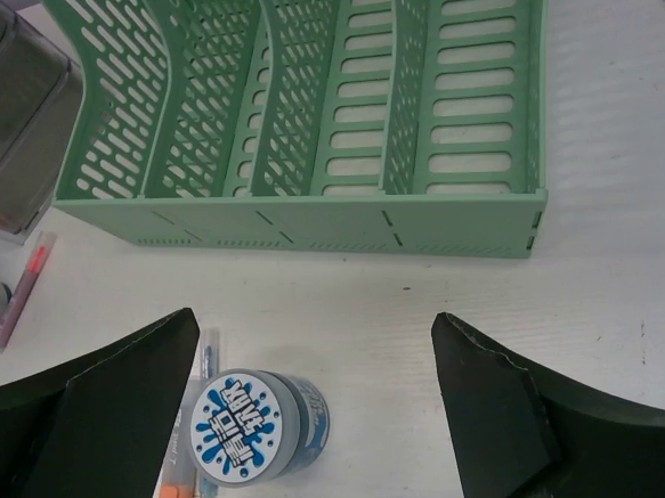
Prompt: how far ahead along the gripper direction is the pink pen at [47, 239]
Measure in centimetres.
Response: 21.3

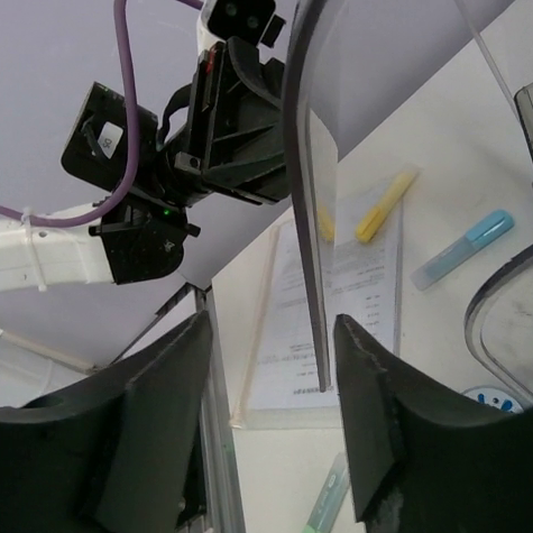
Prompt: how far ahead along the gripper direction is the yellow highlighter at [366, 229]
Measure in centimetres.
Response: 32.2

